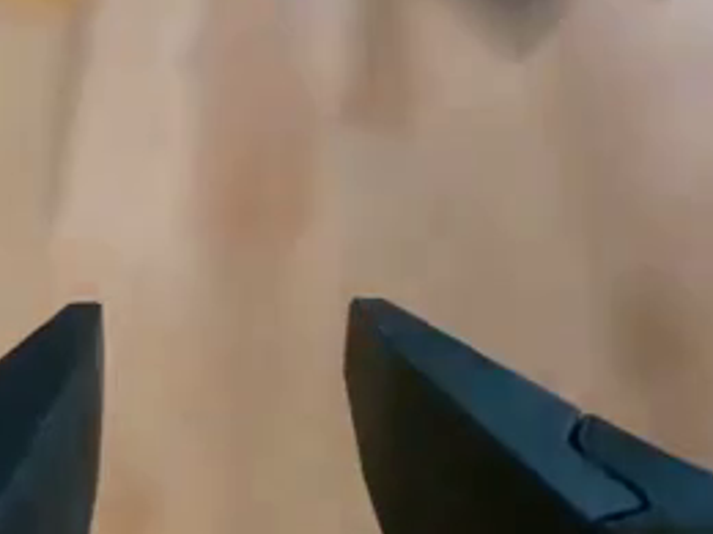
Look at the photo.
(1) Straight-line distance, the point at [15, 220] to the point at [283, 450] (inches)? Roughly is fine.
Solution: About 5 inches.
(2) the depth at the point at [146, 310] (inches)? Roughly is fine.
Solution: About 11 inches.
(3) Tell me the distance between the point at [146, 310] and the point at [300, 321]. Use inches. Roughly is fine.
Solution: About 2 inches.
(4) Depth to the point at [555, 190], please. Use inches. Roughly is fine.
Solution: About 13 inches.
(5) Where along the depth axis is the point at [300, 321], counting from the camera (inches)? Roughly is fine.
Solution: About 11 inches.
